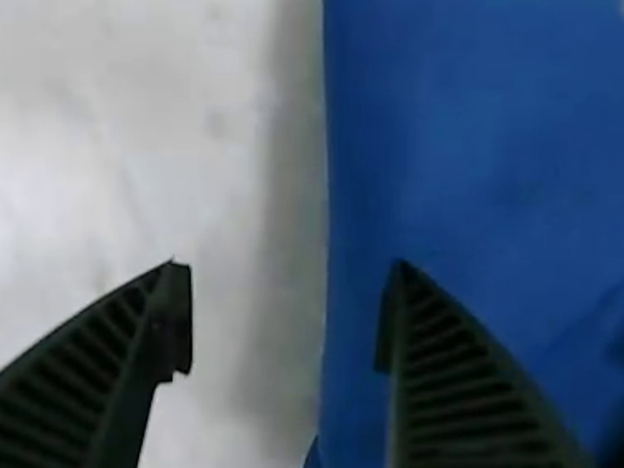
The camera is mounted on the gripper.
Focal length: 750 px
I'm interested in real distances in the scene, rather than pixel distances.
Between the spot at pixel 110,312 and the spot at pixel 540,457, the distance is 6.3 cm.
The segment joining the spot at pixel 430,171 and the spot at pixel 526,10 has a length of 3.5 cm.
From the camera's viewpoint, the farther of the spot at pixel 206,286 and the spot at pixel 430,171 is the spot at pixel 206,286.
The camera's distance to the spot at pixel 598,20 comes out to 14.8 cm.
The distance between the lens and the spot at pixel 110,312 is 11.6 cm.
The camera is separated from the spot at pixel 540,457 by 9.3 cm.
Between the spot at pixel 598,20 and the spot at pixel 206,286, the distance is 10.1 cm.
